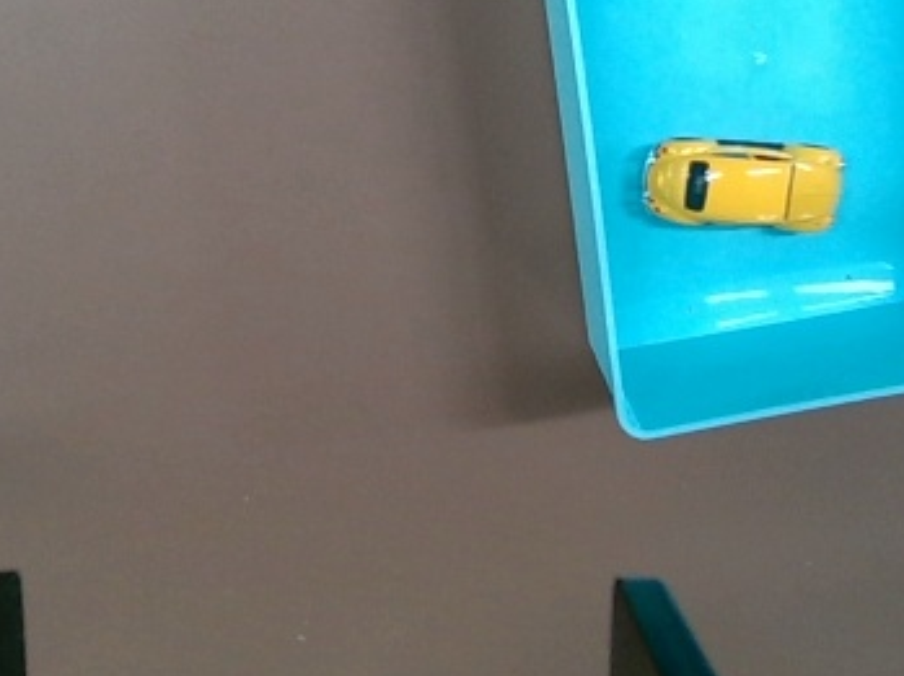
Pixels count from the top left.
Mirror this picture across its vertical midline: is the car now right or left of centre? Return JSON. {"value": "left"}
Suppose a toy car drives from the car straight to the photo's left side. Does it have to cross the middle of the photo? Return JSON. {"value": "yes"}
